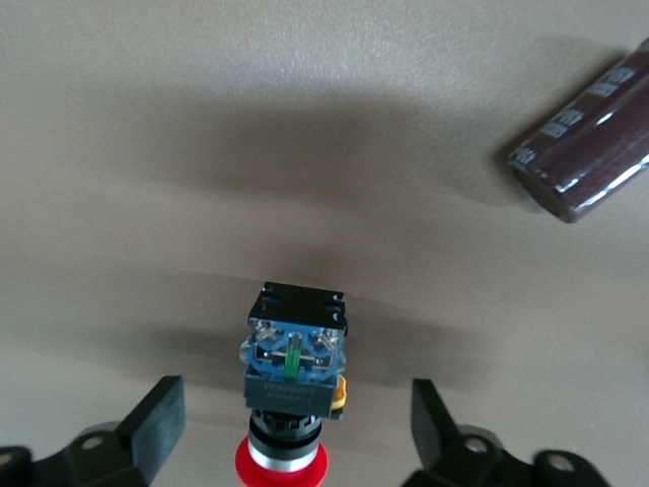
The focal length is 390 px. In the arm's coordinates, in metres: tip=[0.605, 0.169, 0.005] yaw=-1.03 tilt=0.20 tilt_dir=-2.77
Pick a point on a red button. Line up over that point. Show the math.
Red button: at (292, 377)
Where the gripper would land: (301, 388)
Error right in the image ≈ -0.001 m
Error up in the image ≈ 0.022 m
Image right, in the arm's axes = (cos(yaw), sin(yaw)) = (cos(-1.03), sin(-1.03)) = (0.515, -0.857)
Image up, in the arm's axes = (-sin(yaw), cos(yaw)) = (0.857, 0.515)
Move = error right × image right + error up × image up = -0.001 × (0.515, -0.857) + 0.022 × (0.857, 0.515) = (0.018, 0.012) m
New position = tip + move = (0.605, 0.169) + (0.018, 0.012) = (0.623, 0.181) m
Distance to move = √(0.018² + 0.012²) = 0.022 m
Already lined up (within 0.02 m)? 0.022 ≥ 0.02, so no
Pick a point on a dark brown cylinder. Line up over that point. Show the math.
Dark brown cylinder: at (583, 152)
Where the gripper would land: (301, 388)
Error right in the image ≈ 0.086 m
Error up in the image ≈ 0.097 m
Image right, in the arm's axes = (cos(yaw), sin(yaw)) = (cos(-1.03), sin(-1.03)) = (0.515, -0.857)
Image up, in the arm's axes = (-sin(yaw), cos(yaw)) = (0.857, 0.515)
Move = error right × image right + error up × image up = 0.086 × (0.515, -0.857) + 0.097 × (0.857, 0.515) = (0.127, -0.024) m
New position = tip + move = (0.605, 0.169) + (0.127, -0.024) = (0.732, 0.145) m
Distance to move = √(0.127² + (-0.024)²) = 0.129 m
Already lined up (within 0.02 m)? 0.129 ≥ 0.02, so no
